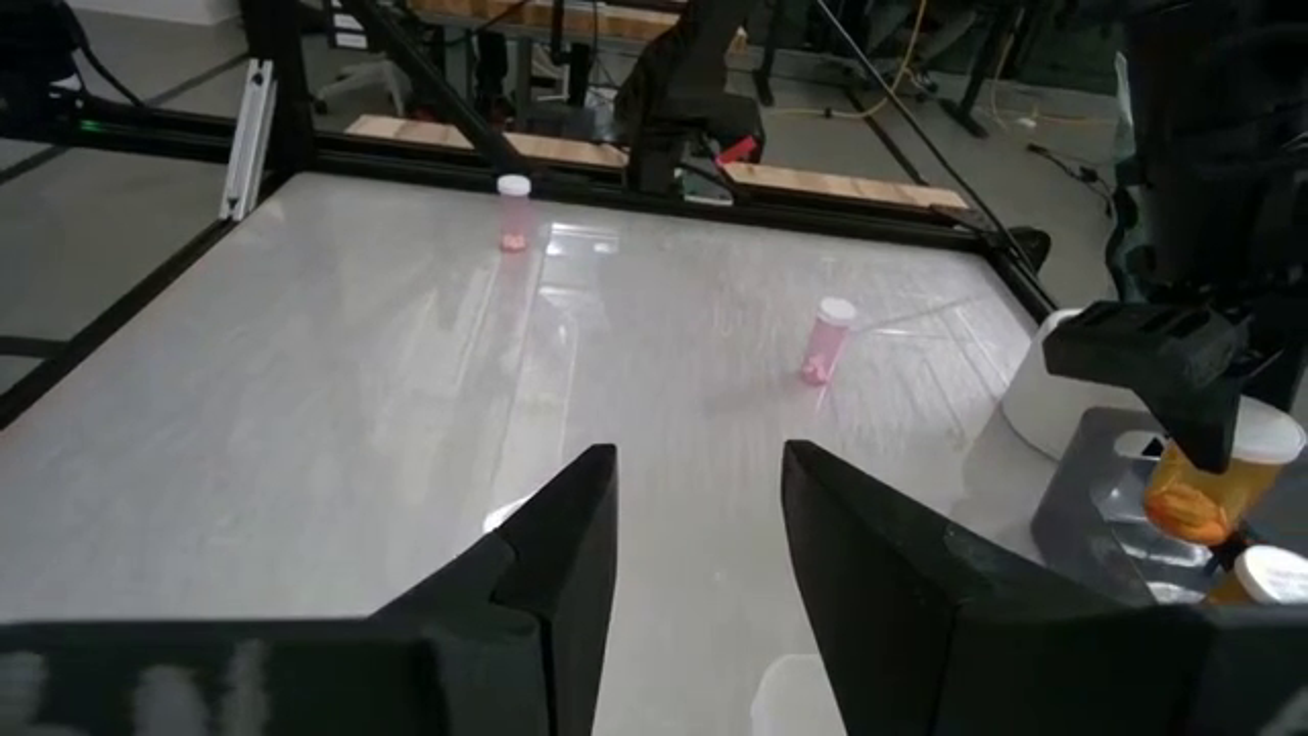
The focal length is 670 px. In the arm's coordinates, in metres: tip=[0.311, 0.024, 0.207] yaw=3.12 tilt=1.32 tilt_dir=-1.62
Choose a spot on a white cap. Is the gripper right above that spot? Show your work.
White cap: pixel (1270, 565)
Going straight down, the gripper lands: below the picture
Gap right in the picture ≈ 0.295 m
Gap up in the picture ≈ 0.119 m
Picture right, in the arm's axes = (cos(yaw), sin(yaw)) = (cos(3.12), sin(3.12)) = (-1.000, 0.022)
Picture up, in the arm's axes = (-sin(yaw), cos(yaw)) = (-0.022, -1.000)
Move = gap right * picture right + gap up * picture up = 0.295 * (-1.000, 0.022) + 0.119 * (-0.022, -1.000) = (-0.298, -0.113) m
Goal = tip + move = (0.311, 0.024) + (-0.298, -0.113) = (0.013, -0.089) m
Length of the move = sqrt((-0.298)^2 + (-0.113)^2) = 0.319 m
Lined up (within 0.02 m)? 0.319 >= 0.02, so no
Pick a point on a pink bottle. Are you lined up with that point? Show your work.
Pink bottle: pixel (838, 313)
Going straight down, the gripper lands: below the picture
Gap right in the picture ≈ 0.138 m
Gap up in the picture ≈ 0.320 m
Picture right, in the arm's axes = (cos(yaw), sin(yaw)) = (cos(3.12), sin(3.12)) = (-1.000, 0.022)
Picture up, in the arm's axes = (-sin(yaw), cos(yaw)) = (-0.022, -1.000)
Move = gap right * picture right + gap up * picture up = 0.138 * (-1.000, 0.022) + 0.320 * (-0.022, -1.000) = (-0.145, -0.317) m
Goal = tip + move = (0.311, 0.024) + (-0.145, -0.317) = (0.166, -0.293) m
Length of the move = sqrt((-0.145)^2 + (-0.317)^2) = 0.349 m
Lined up (within 0.02 m)? 0.349 >= 0.02, so no
